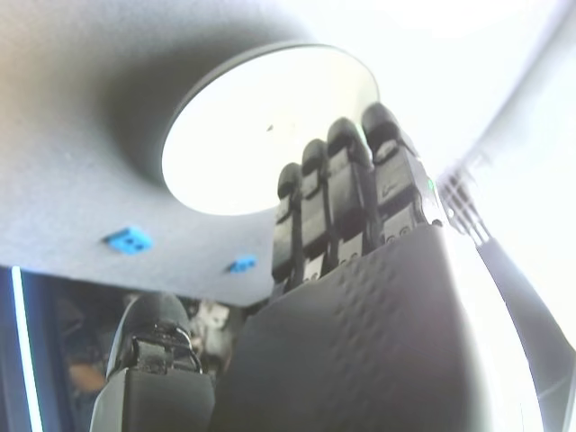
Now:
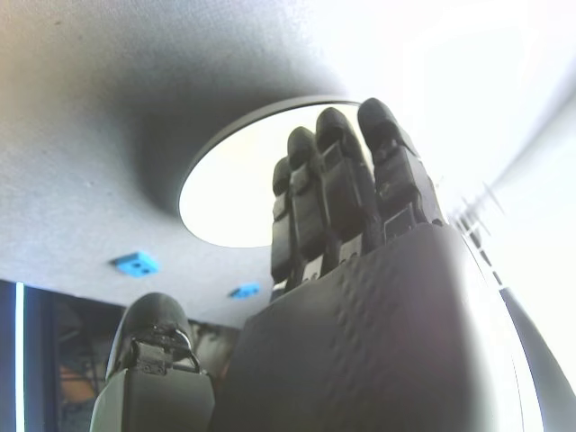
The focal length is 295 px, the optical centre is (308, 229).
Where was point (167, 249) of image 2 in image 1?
[158, 223]
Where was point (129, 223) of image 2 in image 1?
[115, 197]
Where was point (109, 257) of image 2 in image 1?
[100, 235]
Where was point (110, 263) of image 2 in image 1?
[102, 240]
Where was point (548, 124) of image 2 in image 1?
[531, 70]
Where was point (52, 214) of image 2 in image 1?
[36, 191]
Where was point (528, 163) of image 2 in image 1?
[513, 112]
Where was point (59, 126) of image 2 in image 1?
[30, 93]
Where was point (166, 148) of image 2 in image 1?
[142, 111]
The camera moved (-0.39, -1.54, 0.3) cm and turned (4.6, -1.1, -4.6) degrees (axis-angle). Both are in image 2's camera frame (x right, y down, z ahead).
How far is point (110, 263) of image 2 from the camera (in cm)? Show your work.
Match in image 1: (102, 240)
Lens distortion: small
Corrected for the turn = (102, 240) rotated by (-4.6, 1.1, 4.6) degrees = (108, 247)
Parallax in y = 247 − 263 = -16 px
Pixels from centre = 247 − 229 = 18 px
Depth = (focal length × move down − pixels from centre × move ahead) ÷ parallax = (295 × (-1.54) − 18 × 0.3) ÷ (-16) = (-454.3 − 5.4) ÷ (-16) = -459.7 ÷ (-16) = 28.7 cm
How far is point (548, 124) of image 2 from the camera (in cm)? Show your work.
Match in image 1: (531, 70)
Lens distortion: small
Corrected for the turn = (531, 70) rotated by (-4.6, 1.1, 4.6) degrees = (543, 115)
Parallax in y = 115 − 124 = -9 px, too small to triangulate
Estimated depth ≈ 40.6 cm
